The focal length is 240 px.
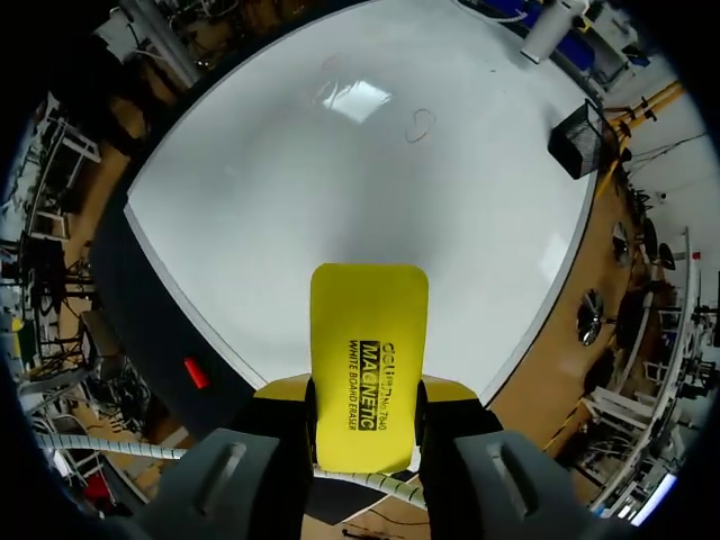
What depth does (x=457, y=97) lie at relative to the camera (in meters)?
0.24

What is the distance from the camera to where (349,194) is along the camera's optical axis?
22.7 centimetres

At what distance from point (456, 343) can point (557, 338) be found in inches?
6.54

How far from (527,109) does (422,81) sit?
17.7cm

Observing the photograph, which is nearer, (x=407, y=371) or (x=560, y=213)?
(x=407, y=371)

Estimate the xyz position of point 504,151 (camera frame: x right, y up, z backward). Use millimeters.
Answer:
(176, 158, -234)

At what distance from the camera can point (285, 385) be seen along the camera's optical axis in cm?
8.4

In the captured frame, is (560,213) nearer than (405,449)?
No

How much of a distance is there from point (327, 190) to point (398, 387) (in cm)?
19.8

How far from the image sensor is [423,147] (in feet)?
0.76

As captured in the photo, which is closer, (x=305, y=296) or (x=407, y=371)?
(x=407, y=371)

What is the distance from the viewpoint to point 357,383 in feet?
0.28

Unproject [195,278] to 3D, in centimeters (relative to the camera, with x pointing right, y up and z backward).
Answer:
(-19.5, -0.3, -22.0)

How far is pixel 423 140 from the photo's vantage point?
232 mm

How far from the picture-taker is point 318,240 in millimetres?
224

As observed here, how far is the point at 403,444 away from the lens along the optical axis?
0.277 ft

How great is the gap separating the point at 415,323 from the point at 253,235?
0.20m

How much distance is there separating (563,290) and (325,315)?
0.31 metres

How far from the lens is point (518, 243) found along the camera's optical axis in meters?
0.23

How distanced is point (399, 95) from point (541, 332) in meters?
0.35

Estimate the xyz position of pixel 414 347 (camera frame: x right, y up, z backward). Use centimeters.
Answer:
(1.9, -2.8, -9.0)
